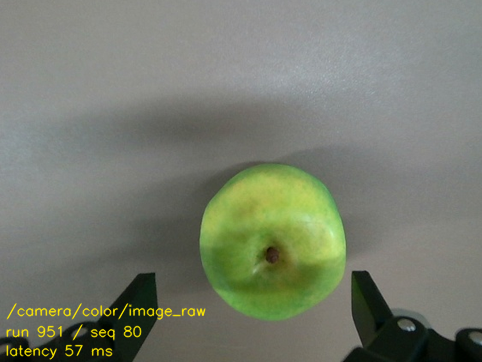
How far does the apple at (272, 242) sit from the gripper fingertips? 0.8 in.
